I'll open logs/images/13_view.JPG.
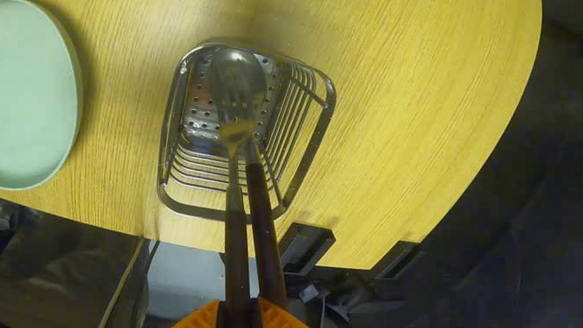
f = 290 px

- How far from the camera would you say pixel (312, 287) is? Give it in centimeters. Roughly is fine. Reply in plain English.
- Depth: 68 centimetres.
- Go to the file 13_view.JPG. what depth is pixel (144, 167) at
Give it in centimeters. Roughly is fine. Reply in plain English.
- It's roughly 24 centimetres from the lens.
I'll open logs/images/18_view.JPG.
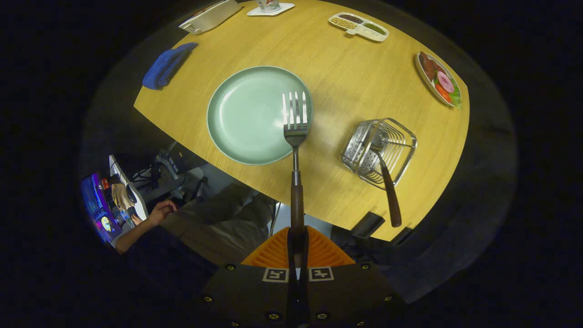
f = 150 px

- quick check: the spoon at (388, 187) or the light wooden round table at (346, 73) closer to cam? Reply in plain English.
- The spoon is closer.
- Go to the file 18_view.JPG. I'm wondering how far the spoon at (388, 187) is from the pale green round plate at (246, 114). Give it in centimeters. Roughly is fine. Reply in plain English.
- I'd say 28 centimetres.
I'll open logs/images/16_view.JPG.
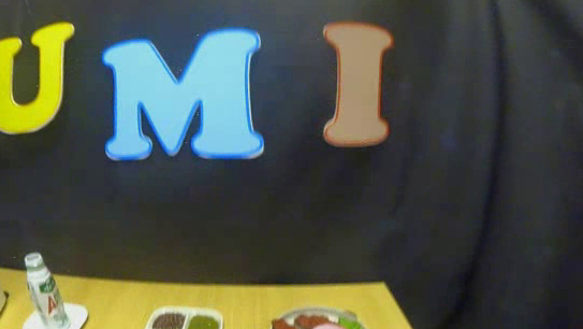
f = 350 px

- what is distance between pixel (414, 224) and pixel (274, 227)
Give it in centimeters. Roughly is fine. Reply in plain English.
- Best guess: 33 centimetres.
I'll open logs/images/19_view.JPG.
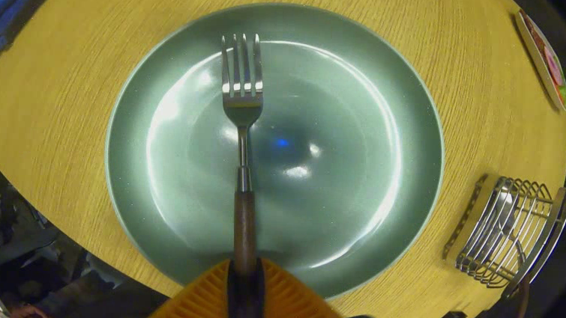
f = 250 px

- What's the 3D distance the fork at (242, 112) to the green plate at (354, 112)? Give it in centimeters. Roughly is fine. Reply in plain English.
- Just about 7 centimetres.
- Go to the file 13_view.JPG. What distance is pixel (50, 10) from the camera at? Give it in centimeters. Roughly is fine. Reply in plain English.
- Somewhere near 14 centimetres.
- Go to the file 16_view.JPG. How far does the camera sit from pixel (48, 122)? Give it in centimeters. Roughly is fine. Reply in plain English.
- Depth: 70 centimetres.
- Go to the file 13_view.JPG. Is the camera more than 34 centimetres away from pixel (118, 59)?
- no
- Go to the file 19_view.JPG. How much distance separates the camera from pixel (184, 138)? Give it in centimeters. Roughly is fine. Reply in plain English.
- Its depth is about 15 centimetres.
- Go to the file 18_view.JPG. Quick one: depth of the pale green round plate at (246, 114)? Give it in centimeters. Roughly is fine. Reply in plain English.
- It's about 27 centimetres away.
